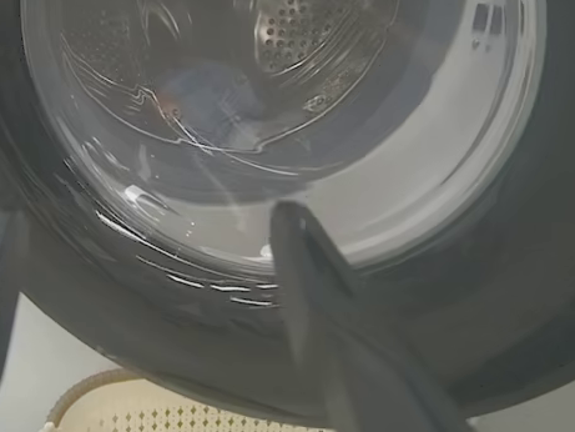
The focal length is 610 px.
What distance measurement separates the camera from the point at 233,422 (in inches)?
23.82

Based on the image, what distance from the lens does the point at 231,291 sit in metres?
0.41

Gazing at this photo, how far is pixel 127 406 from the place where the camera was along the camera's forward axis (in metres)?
0.57

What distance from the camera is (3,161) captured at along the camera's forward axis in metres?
0.37
